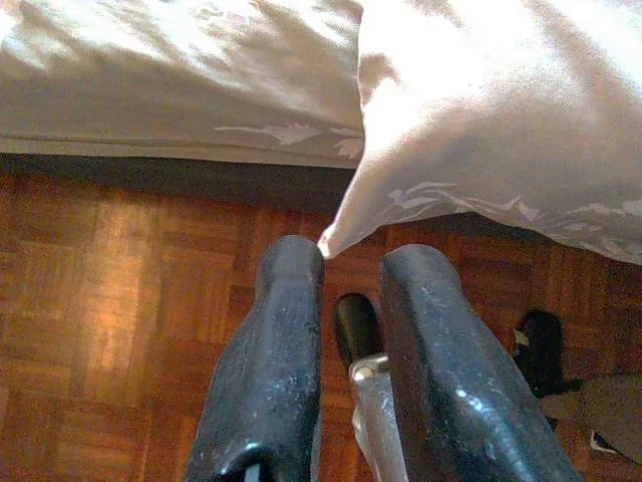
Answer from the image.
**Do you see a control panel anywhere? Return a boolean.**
false

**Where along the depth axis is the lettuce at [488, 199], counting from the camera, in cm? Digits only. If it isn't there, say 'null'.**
null

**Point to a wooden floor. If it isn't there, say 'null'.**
[101, 302]

